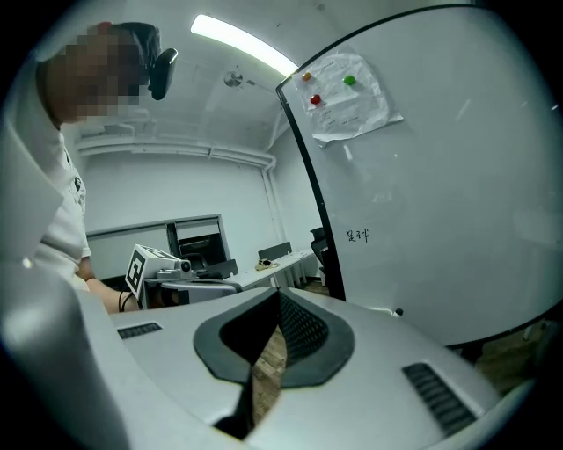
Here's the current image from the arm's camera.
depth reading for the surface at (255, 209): 8.8 feet
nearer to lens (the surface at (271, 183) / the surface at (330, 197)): the surface at (330, 197)
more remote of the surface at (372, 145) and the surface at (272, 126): the surface at (272, 126)
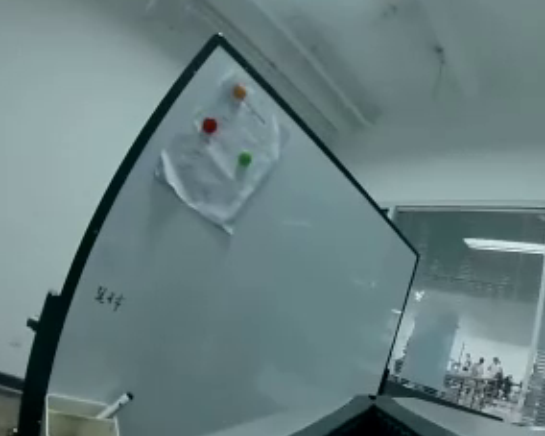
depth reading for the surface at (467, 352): 4.5 feet
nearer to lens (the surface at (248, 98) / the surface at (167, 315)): the surface at (167, 315)
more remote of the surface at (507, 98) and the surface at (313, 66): the surface at (313, 66)
